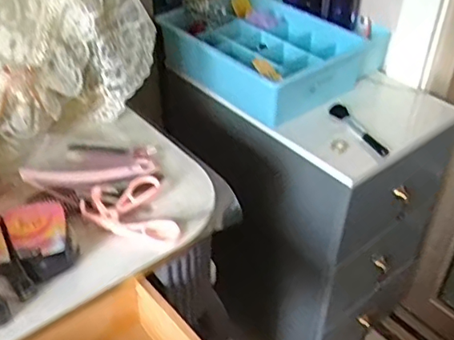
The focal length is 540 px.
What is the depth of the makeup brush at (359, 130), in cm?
74.9
